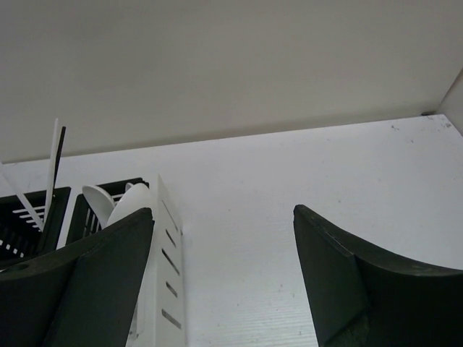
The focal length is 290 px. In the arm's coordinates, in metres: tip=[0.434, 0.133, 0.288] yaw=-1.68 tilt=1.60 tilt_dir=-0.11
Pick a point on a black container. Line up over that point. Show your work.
Black container: at (23, 241)
Where the gripper would land: (247, 333)
Gap right in the picture ≈ -0.288 m
Gap up in the picture ≈ 0.096 m
Picture right, in the arm's axes = (cos(yaw), sin(yaw)) = (cos(-1.68), sin(-1.68)) = (-0.109, -0.994)
Picture up, in the arm's axes = (-sin(yaw), cos(yaw)) = (0.994, -0.109)
Move = gap right * picture right + gap up * picture up = -0.288 * (-0.109, -0.994) + 0.096 * (0.994, -0.109) = (0.127, 0.276) m
Target = tip + move = (0.434, 0.133) + (0.127, 0.276) = (0.561, 0.409) m
Length of the move = sqrt(0.127^2 + 0.276^2) = 0.304 m
Lined up before the move (within 0.02 m)? 0.304 >= 0.02, so no
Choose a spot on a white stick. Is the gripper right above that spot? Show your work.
White stick: at (48, 195)
Where the gripper would land: (247, 333)
Gap right in the picture ≈ -0.217 m
Gap up in the picture ≈ 0.113 m
Picture right, in the arm's axes = (cos(yaw), sin(yaw)) = (cos(-1.68), sin(-1.68)) = (-0.109, -0.994)
Picture up, in the arm's axes = (-sin(yaw), cos(yaw)) = (0.994, -0.109)
Move = gap right * picture right + gap up * picture up = -0.217 * (-0.109, -0.994) + 0.113 * (0.994, -0.109) = (0.136, 0.203) m
Target = tip + move = (0.434, 0.133) + (0.136, 0.203) = (0.570, 0.336) m
Length of the move = sqrt(0.136^2 + 0.203^2) = 0.244 m
Lined up (within 0.02 m)? 0.244 >= 0.02, so no
